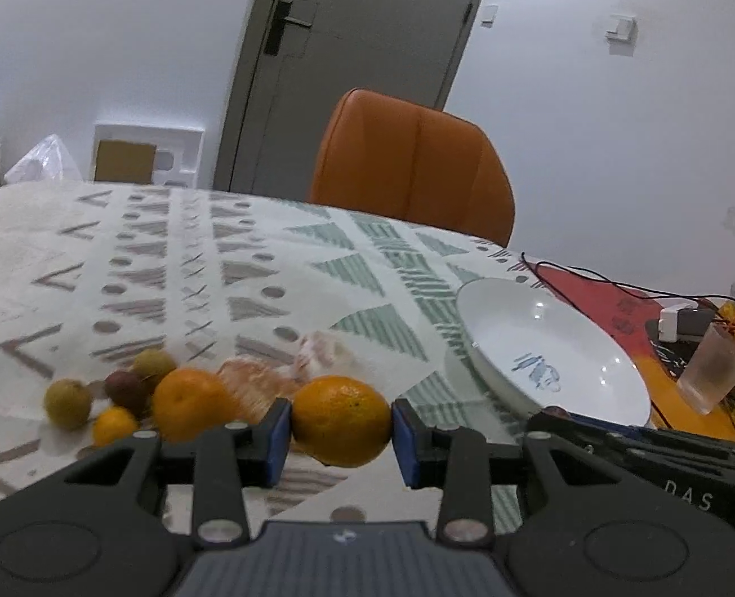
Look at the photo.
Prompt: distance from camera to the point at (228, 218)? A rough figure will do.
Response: Approximately 17 inches.

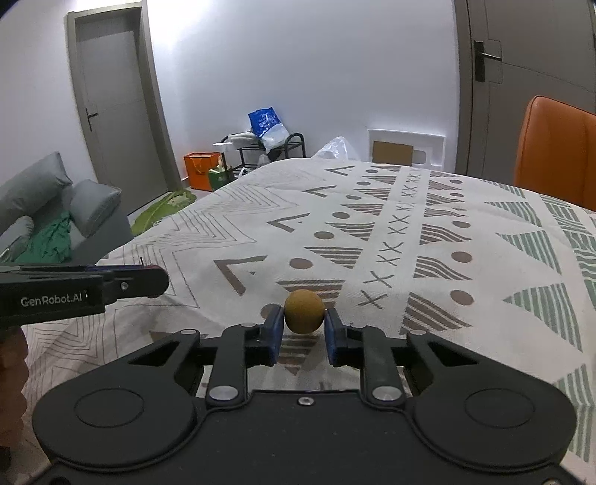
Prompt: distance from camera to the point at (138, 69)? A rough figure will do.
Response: Approximately 74 inches.

